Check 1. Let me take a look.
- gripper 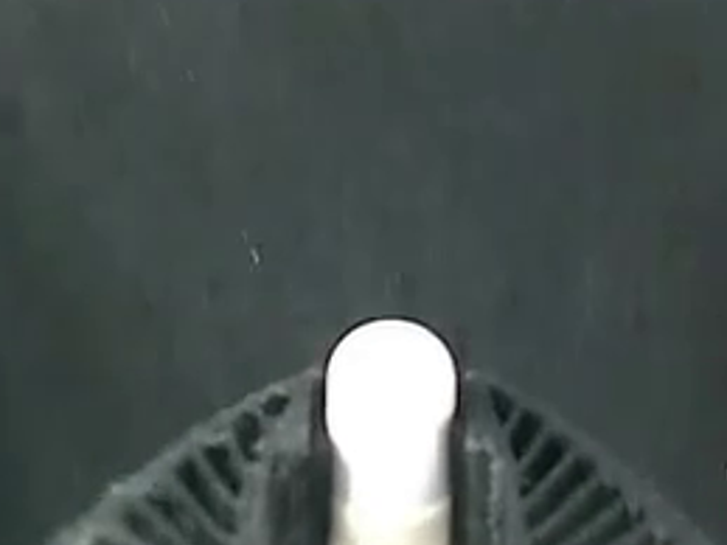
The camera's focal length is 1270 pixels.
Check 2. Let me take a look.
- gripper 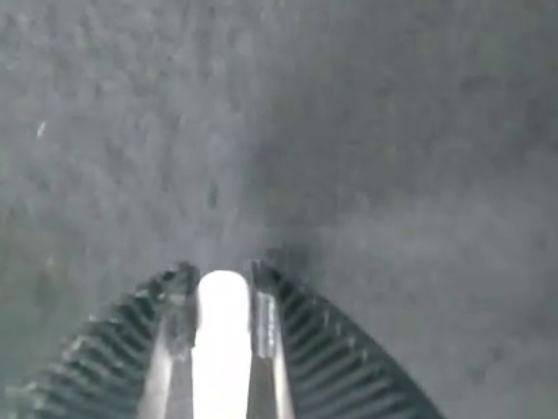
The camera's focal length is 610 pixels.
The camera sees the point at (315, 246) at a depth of 14.2 centimeters.
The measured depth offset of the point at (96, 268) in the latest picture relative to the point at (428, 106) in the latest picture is 2.8 centimeters.
